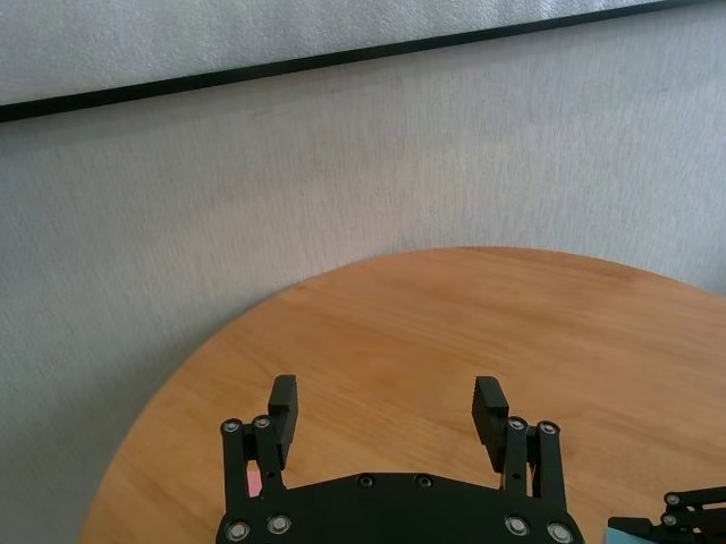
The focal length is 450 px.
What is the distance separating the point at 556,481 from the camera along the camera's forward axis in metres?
0.123

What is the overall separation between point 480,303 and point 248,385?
25.1 cm

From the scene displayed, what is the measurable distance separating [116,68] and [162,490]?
32.8cm

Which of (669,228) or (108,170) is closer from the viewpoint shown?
(108,170)

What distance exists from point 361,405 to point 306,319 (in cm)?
14.3

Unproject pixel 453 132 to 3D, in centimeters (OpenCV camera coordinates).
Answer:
(12.2, -18.5, 56.6)

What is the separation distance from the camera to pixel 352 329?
46.3cm

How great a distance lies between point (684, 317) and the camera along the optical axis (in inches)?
16.49

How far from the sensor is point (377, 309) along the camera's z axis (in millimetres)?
486

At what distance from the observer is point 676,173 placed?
2.759 ft

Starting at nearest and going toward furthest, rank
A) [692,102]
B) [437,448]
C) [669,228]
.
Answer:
[437,448] < [692,102] < [669,228]

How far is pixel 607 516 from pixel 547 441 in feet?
0.629

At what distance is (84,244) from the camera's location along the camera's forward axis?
0.426m

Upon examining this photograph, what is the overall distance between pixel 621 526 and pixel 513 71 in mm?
530

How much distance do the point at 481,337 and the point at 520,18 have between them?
1.221 feet

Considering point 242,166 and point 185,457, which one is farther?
point 242,166

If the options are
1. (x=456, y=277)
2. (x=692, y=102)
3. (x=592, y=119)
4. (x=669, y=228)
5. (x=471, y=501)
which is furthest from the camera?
(x=669, y=228)

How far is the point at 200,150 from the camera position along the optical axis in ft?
1.435

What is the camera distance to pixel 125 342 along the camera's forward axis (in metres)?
0.487

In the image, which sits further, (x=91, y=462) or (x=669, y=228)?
(x=669, y=228)

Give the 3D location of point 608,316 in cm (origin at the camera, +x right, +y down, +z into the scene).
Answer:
(24.6, 3.9, 43.3)

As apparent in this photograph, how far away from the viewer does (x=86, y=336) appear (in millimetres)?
464

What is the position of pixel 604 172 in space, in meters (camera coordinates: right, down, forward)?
(0.413, -0.174, 0.741)
